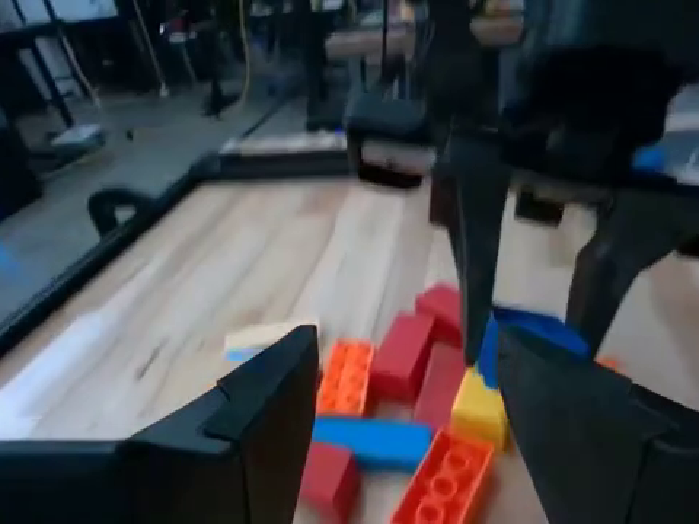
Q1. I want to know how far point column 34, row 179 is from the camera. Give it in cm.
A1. 324.0 cm

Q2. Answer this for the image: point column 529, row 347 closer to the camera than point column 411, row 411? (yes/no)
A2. yes

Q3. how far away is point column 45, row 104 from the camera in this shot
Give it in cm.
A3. 400.8 cm

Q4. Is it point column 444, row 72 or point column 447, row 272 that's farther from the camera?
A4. point column 447, row 272

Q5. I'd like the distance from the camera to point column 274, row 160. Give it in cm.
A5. 71.3 cm

